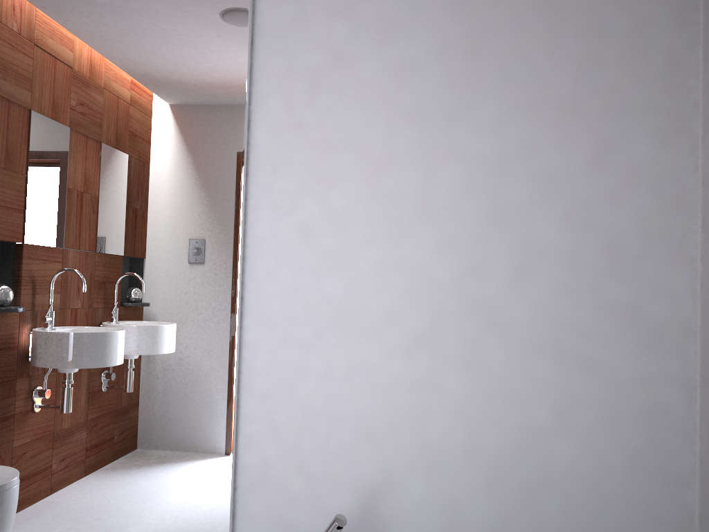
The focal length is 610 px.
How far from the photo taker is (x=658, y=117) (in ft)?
4.59

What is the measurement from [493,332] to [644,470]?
447 millimetres

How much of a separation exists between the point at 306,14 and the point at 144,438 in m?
1.11

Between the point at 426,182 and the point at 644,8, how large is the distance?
2.09ft

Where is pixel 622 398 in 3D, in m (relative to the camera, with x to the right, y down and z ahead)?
(0.60, 0.30, 1.38)

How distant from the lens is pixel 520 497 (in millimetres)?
1397

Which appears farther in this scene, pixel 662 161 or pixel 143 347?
pixel 143 347

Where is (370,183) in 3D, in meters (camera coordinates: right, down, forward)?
(0.04, -0.20, 1.47)

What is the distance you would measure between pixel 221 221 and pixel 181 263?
14 centimetres

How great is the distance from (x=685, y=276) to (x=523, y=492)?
0.61 meters

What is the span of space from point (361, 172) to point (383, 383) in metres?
0.50

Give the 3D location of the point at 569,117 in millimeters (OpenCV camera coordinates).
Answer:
(498, -344, 1422)

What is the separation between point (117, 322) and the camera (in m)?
1.51

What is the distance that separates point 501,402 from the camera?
1.41 m

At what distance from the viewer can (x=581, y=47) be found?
1426mm

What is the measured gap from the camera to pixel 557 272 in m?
1.41

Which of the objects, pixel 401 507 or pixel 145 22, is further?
pixel 145 22

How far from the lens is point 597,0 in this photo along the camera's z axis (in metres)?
1.43

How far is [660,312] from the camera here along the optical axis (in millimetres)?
1379

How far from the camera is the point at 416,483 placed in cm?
143

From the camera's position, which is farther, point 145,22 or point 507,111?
point 145,22
